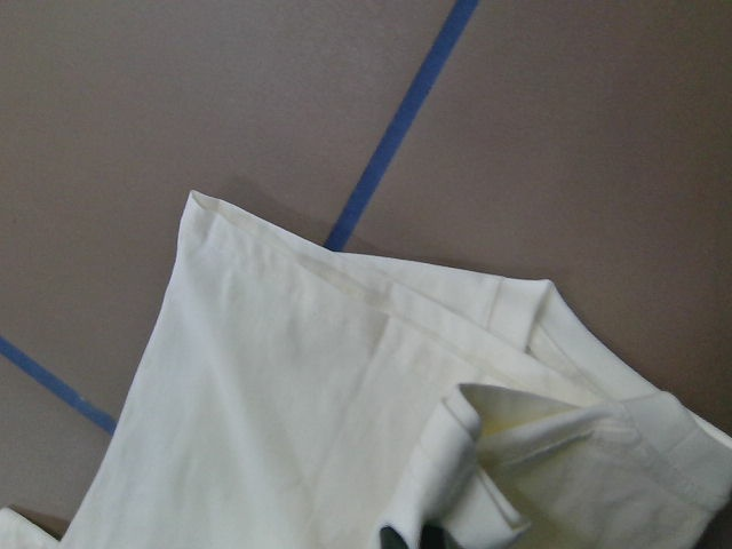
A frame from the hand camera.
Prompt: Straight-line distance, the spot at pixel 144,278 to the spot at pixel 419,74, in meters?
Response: The estimated distance from the spot at pixel 419,74 to the spot at pixel 144,278 is 0.189 meters.

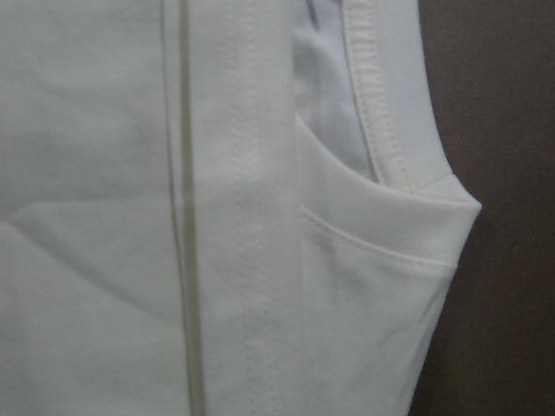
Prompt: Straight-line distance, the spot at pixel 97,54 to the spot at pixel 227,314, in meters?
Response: The estimated distance from the spot at pixel 227,314 to the spot at pixel 97,54 is 0.093 meters.

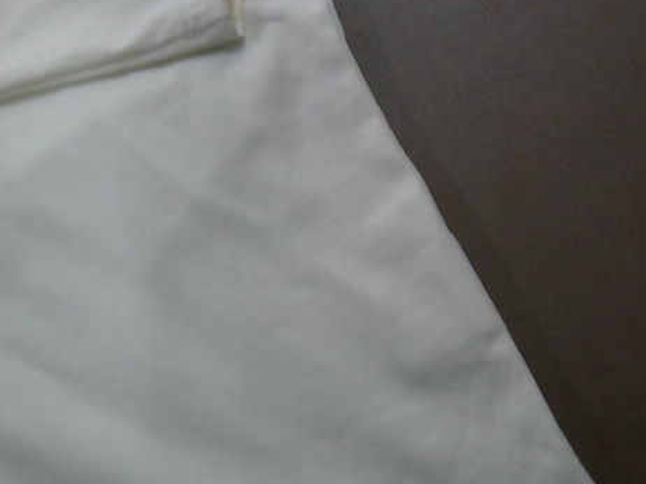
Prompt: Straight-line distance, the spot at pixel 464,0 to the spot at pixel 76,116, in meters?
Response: The estimated distance from the spot at pixel 76,116 to the spot at pixel 464,0 is 0.151 meters.

